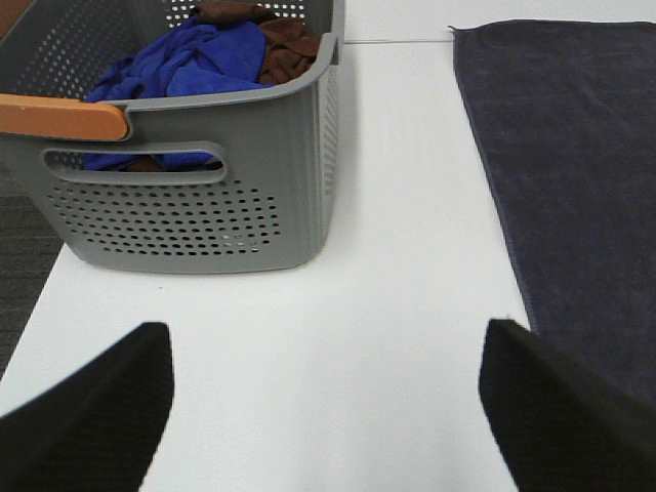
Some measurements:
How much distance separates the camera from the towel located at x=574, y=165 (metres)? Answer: It's roughly 0.517 m from the lens.
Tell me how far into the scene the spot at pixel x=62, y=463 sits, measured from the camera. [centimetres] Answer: The depth is 7.2 cm.
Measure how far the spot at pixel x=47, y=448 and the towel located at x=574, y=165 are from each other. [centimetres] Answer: Roughly 54.0 cm.
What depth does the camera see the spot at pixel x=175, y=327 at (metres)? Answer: 0.411 m, roughly.
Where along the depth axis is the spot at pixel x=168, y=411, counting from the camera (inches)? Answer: 4.6 in, roughly.
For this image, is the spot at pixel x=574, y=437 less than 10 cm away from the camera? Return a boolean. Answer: True
